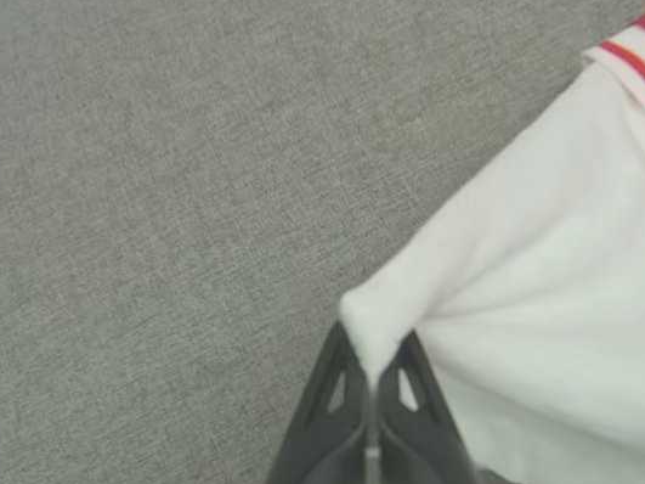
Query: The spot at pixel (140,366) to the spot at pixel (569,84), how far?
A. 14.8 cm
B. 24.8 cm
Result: A
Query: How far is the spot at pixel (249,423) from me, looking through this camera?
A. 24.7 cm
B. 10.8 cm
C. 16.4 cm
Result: C
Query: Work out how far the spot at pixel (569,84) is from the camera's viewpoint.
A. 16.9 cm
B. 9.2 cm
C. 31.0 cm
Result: A
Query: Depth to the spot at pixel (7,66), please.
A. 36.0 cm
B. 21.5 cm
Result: B
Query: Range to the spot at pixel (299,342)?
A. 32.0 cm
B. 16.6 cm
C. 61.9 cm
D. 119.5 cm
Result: B
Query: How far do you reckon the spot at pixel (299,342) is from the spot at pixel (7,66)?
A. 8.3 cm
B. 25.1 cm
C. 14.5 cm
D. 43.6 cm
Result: C
